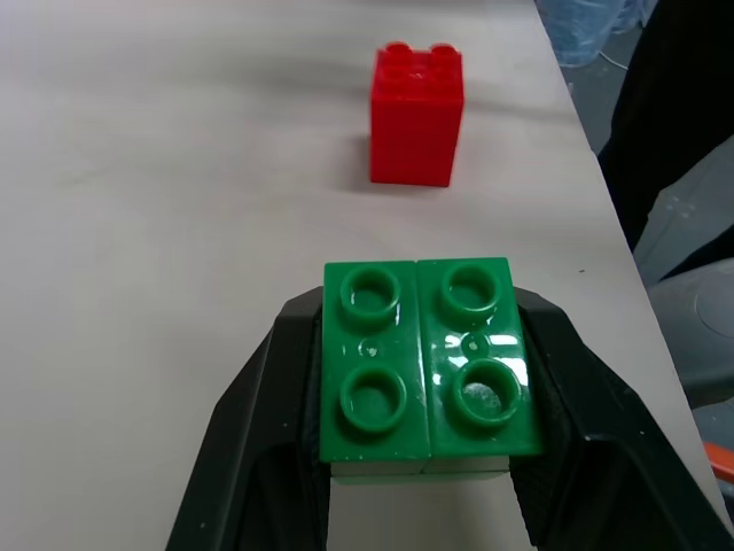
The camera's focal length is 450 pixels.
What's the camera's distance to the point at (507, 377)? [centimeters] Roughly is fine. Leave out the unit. 7
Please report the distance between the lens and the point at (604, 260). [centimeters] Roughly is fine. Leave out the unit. 16
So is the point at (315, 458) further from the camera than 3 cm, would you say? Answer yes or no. Yes.
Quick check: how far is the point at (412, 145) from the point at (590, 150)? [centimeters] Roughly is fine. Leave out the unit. 8
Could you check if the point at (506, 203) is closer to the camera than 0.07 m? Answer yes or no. No.
